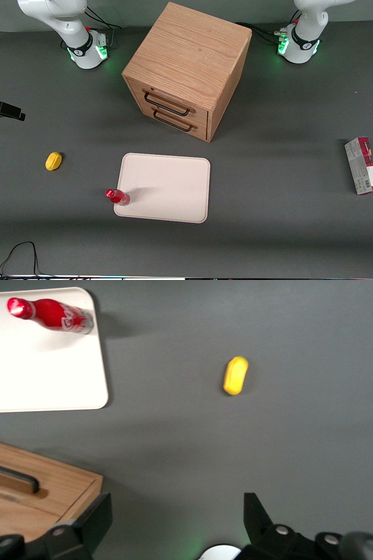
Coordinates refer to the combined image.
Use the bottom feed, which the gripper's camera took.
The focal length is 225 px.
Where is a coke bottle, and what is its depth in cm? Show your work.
Location: (51, 314)
Endpoints: (45, 328), (54, 300)
Apparent span = √((54 − 45)² + (328 − 300)²) = 29 px
Real span ≈ 5.2 cm
Distance from the camera = focal length × real span ÷ apparent span = 225 × 5.2 ÷ 29 = 40.3 cm
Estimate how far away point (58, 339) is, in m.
0.512
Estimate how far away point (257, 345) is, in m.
0.495
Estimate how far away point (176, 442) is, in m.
0.575
